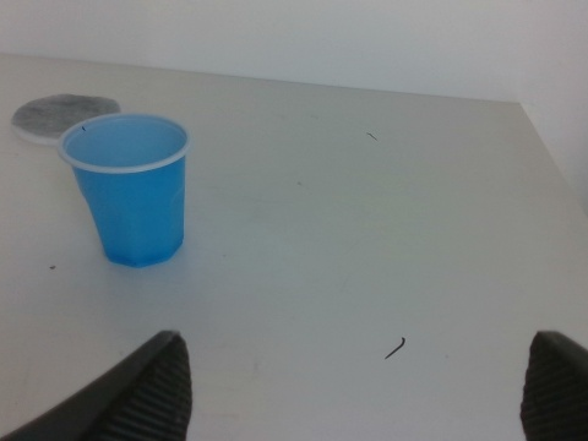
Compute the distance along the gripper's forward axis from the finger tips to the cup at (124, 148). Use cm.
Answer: To be level with the cup at (124, 148), the gripper must still advance 23.8 centimetres.
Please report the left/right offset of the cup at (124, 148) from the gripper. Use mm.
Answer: To line the gripper up with the cup at (124, 148), it needs to move 137 millimetres to the left.
